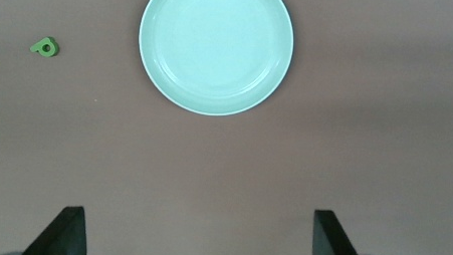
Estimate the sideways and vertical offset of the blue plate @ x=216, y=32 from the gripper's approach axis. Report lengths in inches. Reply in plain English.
It's 0.1 inches left and 3.0 inches up in the gripper's frame.
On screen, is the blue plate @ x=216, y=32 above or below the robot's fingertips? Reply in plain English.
In the picture, the blue plate @ x=216, y=32 is above the robot's fingertips.
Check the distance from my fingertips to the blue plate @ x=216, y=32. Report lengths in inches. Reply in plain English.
It's 14.6 inches.
